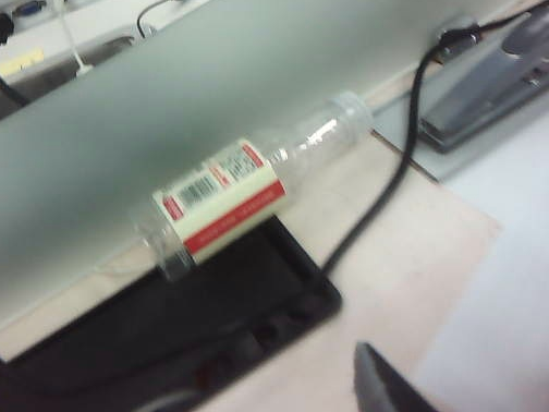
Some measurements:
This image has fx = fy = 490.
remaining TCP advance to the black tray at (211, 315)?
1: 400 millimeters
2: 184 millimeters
2: 184 millimeters
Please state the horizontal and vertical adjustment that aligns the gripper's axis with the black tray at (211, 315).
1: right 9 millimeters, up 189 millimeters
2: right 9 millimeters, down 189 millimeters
2: right 9 millimeters, down 189 millimeters
